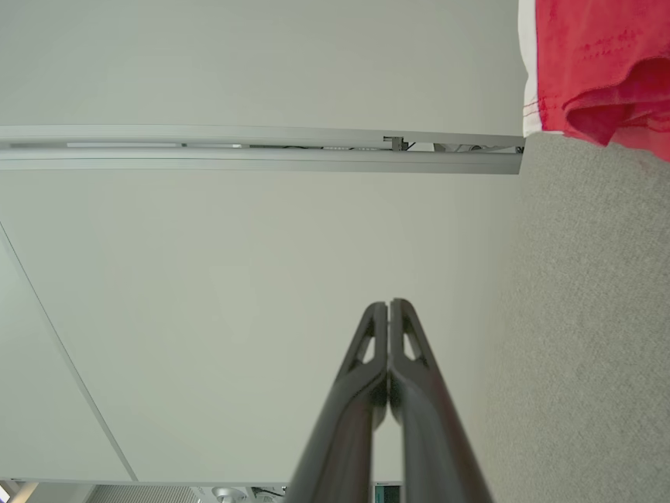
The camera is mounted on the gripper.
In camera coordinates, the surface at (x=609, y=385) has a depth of 19.8cm.
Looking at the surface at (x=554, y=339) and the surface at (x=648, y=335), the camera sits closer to the surface at (x=648, y=335).
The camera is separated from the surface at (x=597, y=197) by 22.0cm.
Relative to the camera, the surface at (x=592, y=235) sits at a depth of 22.3cm.
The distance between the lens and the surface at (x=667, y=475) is 15.2cm.
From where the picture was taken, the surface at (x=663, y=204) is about 16.0cm away.
